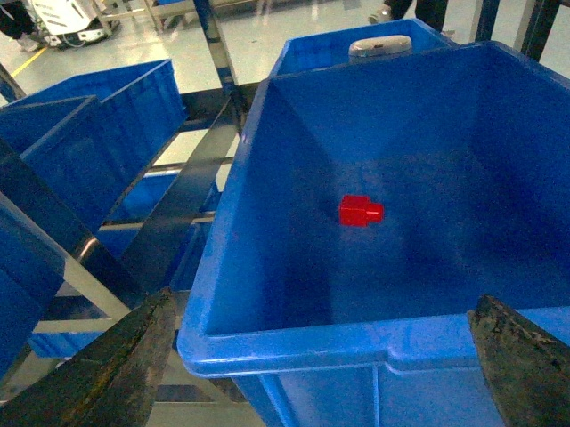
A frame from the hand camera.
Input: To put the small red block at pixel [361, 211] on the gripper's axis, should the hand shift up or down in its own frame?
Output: down
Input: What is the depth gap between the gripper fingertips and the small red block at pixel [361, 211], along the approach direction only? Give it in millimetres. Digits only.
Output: 359
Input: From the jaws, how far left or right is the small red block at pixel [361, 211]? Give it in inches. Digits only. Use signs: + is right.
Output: +3
